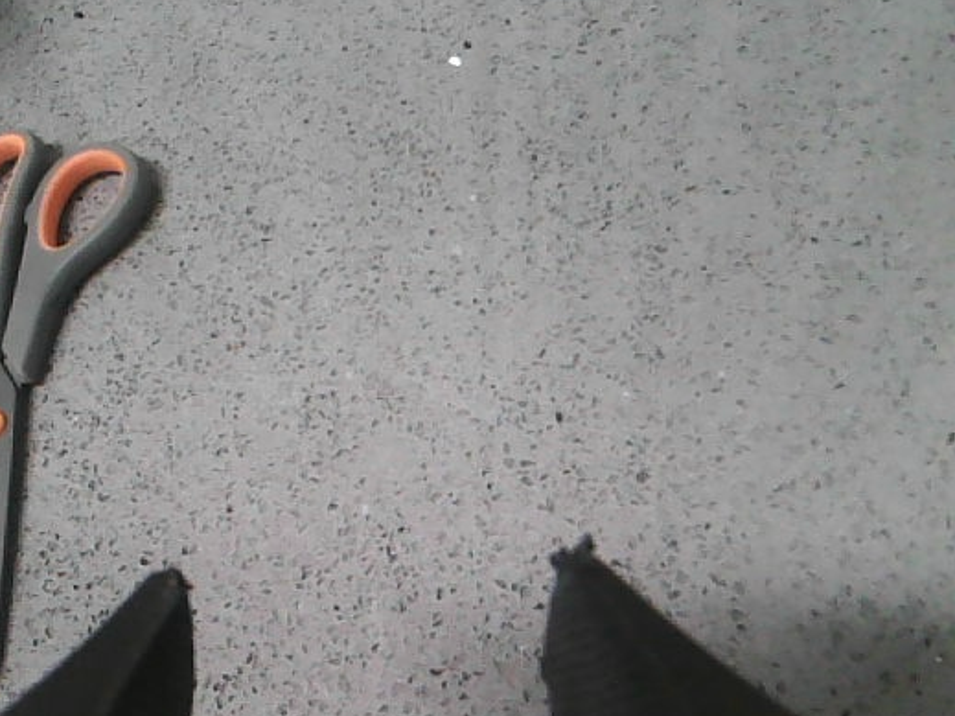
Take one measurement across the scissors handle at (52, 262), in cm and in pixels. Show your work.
True size ≈ 8.1 cm
Edge pixels: (2, 341), (126, 149)
Size in pixels = √((126 - 2)² + (341 - 149)²) = 229 px
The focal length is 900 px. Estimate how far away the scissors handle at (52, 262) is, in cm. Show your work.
Distance from the camera = focal length · true size / size in pixels = 900 · 8.1 / 229 = 31.8 cm
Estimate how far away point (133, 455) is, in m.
0.274
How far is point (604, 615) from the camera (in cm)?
9.5
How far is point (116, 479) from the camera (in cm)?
27.1
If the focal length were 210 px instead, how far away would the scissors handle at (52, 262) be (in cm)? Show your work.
Distance from the camera = focal length · true size / size in pixels = 210 · 8.1 / 229 = 7.4 cm
